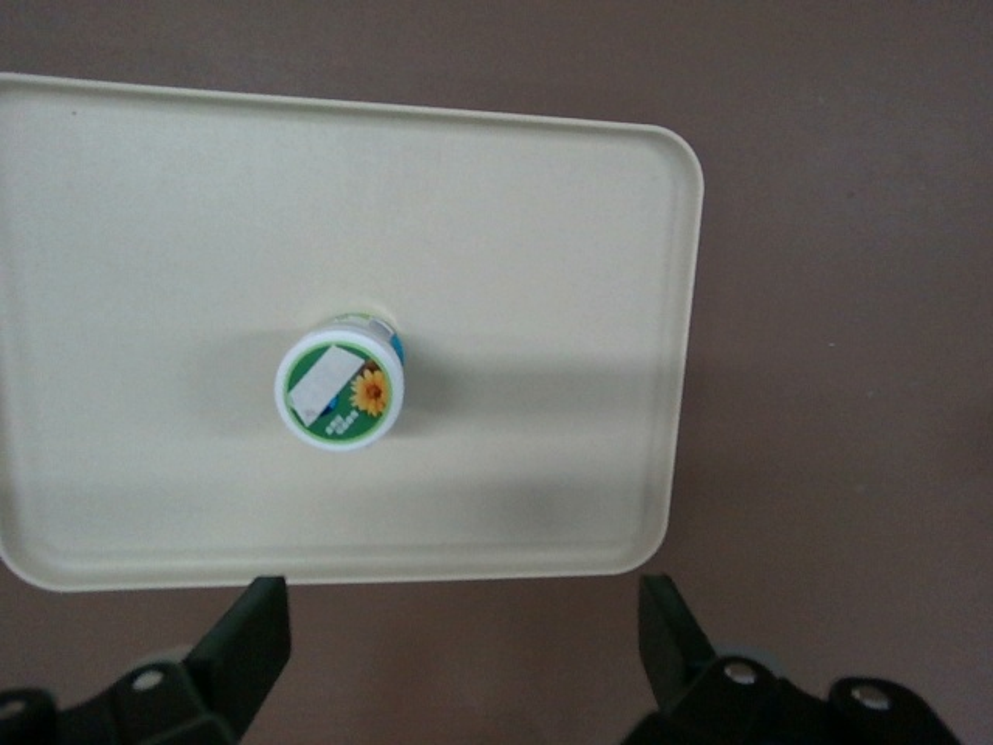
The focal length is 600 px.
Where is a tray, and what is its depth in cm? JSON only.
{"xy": [188, 228], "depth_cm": 31.1}
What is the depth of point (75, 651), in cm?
35.0
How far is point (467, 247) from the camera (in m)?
0.334
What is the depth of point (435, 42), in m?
0.311
